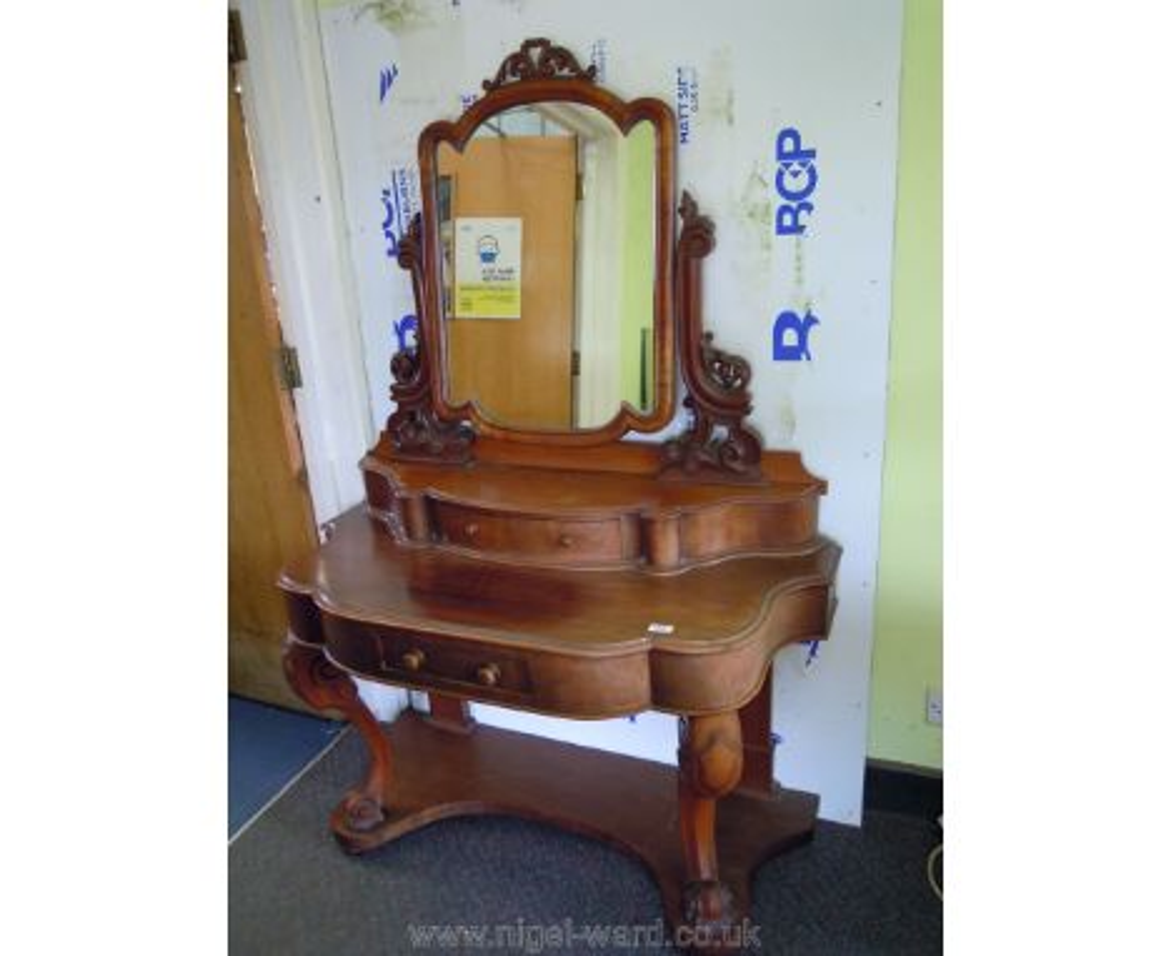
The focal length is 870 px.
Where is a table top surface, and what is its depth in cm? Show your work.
Location: (551, 596)
Endpoints: (281, 581), (826, 586)
Apparent span = √((826 − 281)² + (586 − 581)²) = 545 px
Actual span ≈ 102.5 cm
Depth = focal length × actual span ÷ apparent span = 870 × 102.5 ÷ 545 = 163.6 cm
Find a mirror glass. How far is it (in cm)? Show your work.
Location: (549, 266)
Endpoints: (549, 103), (551, 429)
Apparent span = √((551 − 549)² + (429 − 103)²) = 326 px
Actual span ≈ 68.7 cm
Depth = focal length × actual span ÷ apparent span = 870 × 68.7 ÷ 326 = 183.3 cm
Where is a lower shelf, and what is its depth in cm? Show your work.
Location: (576, 802)
Endpoints: (336, 812), (806, 837)
Apparent span = √((806 − 336)² + (837 − 812)²) = 471 px
Actual span ≈ 115.5 cm
Depth = focal length × actual span ÷ apparent span = 870 × 115.5 ÷ 471 = 213.3 cm
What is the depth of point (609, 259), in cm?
178.9
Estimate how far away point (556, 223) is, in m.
1.822
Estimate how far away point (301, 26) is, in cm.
189.2
